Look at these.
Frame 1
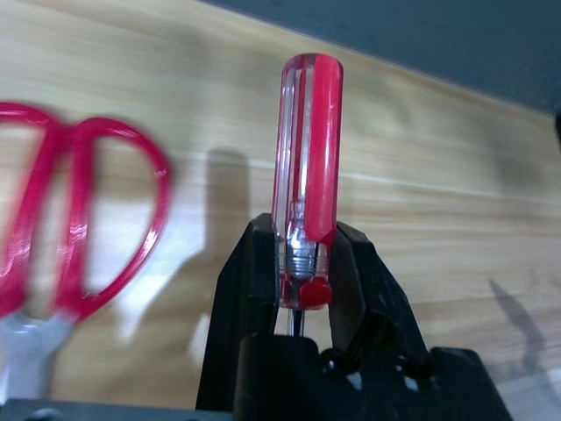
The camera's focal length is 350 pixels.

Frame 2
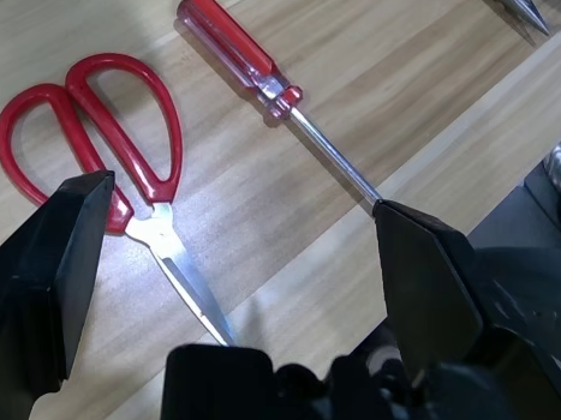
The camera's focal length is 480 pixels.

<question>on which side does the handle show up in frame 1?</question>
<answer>left</answer>
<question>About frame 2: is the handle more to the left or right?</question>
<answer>left</answer>
